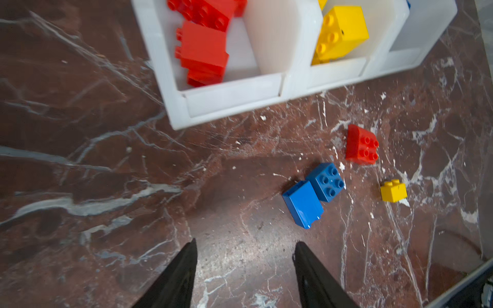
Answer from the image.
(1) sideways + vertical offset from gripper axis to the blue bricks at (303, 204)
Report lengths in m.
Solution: It's 0.07 m to the right and 0.05 m down.
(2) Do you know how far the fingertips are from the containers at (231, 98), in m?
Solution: I estimate 0.11 m.
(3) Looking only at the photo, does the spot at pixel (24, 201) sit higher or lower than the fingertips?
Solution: The spot at pixel (24, 201) is higher in the photo.
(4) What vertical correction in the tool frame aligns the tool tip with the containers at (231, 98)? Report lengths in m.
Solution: The up/down offset of the containers at (231, 98) from the tool axis, in gripper coordinates, is 0.06 m up.
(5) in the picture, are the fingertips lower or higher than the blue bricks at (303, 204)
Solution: In the picture, the fingertips appear lower than the blue bricks at (303, 204).
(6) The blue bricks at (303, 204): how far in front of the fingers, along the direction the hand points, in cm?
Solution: That'd be 9 cm.
